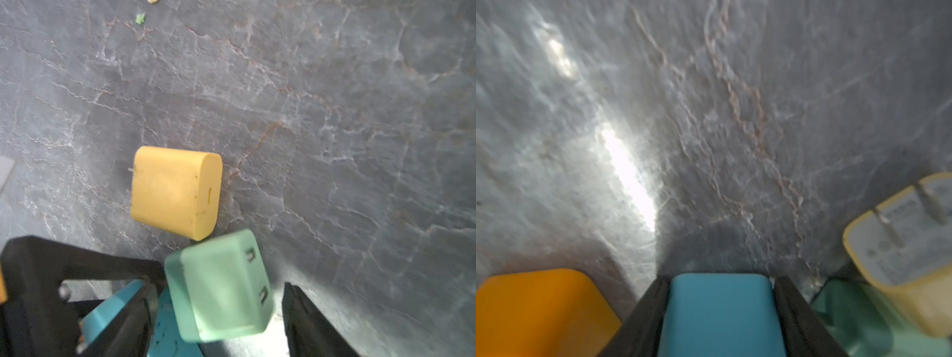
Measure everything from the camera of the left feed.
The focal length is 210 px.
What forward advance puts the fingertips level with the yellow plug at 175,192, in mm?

24

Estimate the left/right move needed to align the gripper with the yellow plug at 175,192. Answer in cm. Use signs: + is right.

-2

